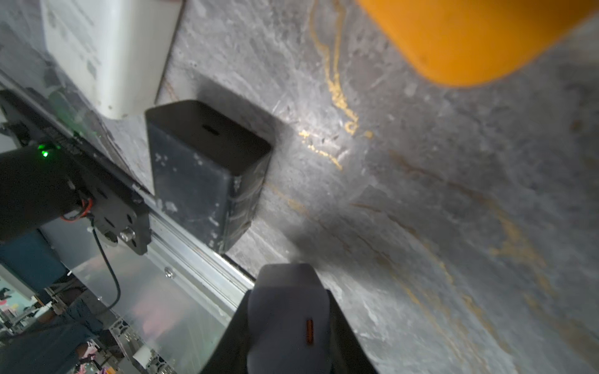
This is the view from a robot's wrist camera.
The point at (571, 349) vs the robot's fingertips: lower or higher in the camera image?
lower
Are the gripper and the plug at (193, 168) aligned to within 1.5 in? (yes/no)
no
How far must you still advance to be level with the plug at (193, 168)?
approximately 0.4 in
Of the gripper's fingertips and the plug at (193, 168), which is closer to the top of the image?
the plug at (193, 168)
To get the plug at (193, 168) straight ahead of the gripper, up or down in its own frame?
up
